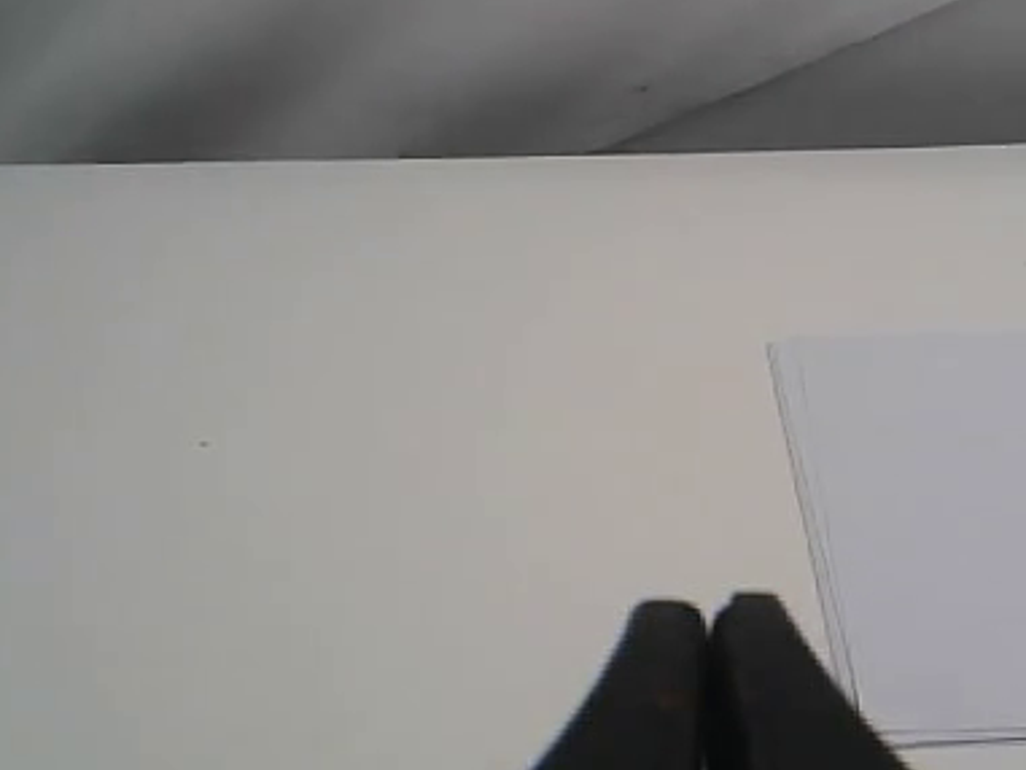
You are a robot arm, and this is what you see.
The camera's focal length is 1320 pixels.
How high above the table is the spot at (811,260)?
0.0cm.
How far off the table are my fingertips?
18.1cm.
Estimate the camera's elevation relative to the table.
27.5cm.
